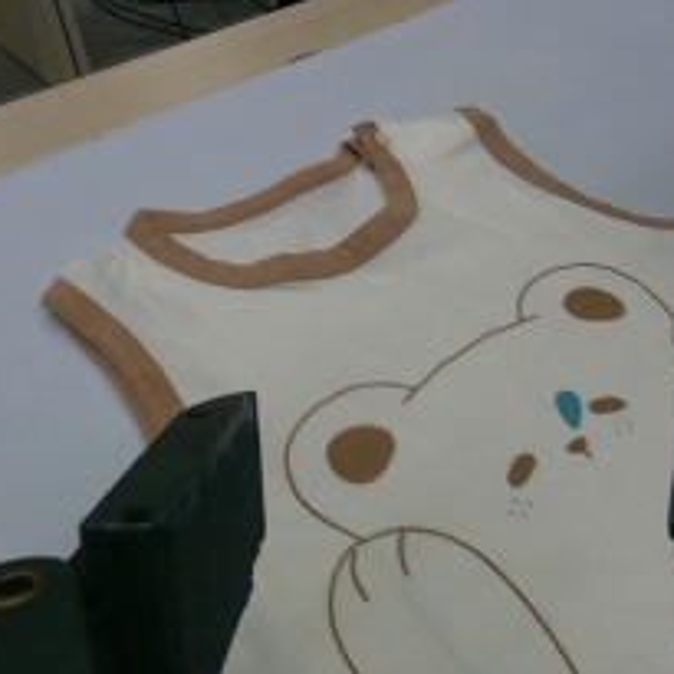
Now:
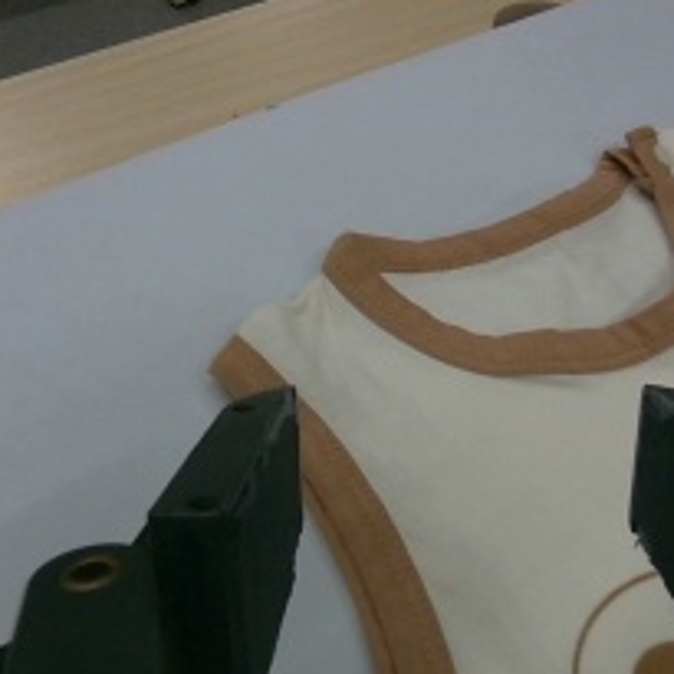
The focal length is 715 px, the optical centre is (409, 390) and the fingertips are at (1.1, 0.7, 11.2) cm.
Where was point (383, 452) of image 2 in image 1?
[162, 336]
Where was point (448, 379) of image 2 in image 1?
[214, 293]
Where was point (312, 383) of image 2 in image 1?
[113, 301]
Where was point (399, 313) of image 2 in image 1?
[180, 257]
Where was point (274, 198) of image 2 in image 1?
[92, 195]
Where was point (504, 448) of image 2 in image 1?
[250, 329]
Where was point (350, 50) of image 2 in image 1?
[165, 99]
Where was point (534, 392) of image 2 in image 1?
[275, 295]
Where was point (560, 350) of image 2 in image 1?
[294, 266]
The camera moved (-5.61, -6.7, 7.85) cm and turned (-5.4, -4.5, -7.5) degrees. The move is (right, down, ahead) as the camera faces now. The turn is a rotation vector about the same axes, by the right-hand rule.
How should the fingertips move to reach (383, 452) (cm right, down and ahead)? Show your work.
Match in image 1: (162, 336)
Lens distortion: small
Corrected for the turn = (162, 336) rotated by (5.4, 4.5, 7.5) degrees = (234, 242)
Shift in y = 242 - 452 = -210 px
Pixels from centre = 242 - 390 = -148 px
Depth = (focal length · move down - pixels from centre · move ahead) / shift = (715 · (-6.7) - (-148) · 7.85) / (-210) = (-4790.5 - (-1161.8)) / (-210) = -3628.7 / (-210) = 17.3 cm
Right of the camera = (x - centre x) · depth / focal length = (383 - 409) · 17.3 / 715 = -0.6 cm
Down from the camera = (y - centre y) · depth / focal length = (452 - 390) · 17.3 / 715 = 1.5 cm
Offset = (right, down, depth) - fingertips = (-0.6, 1.5, 17.3) - (1.1, 0.7, 11.2) = (-1.7, 0.8, 6.1) cm
Would closing now pinch that exact spot? no
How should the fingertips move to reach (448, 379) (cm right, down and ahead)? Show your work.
Match in image 1: (214, 293)
Lens distortion: small
Corrected for the turn = (214, 293) rotated by (5.4, 4.5, 7.5) degrees = (289, 205)
Shift in y = 205 - 379 = -174 px
Pixels from centre = 205 - 390 = -185 px
Depth = (focal length · move down - pixels from centre · move ahead) / shift = (715 · (-6.7) - (-185) · 7.85) / (-174) = (-4790.5 - (-1452.25)) / (-174) = -3338.25 / (-174) = 19.2 cm
Right of the camera = (x - centre x) · depth / focal length = (448 - 409) · 19.2 / 715 = 1.0 cm
Down from the camera = (y - centre y) · depth / focal length = (379 - 390) · 19.2 / 715 = -0.3 cm
Offset = (right, down, depth) - fingertips = (1.0, -0.3, 19.2) - (1.1, 0.7, 11.2) = (-0.1, -1.0, 8.0) cm
Would closing now pinch that exact spot? no
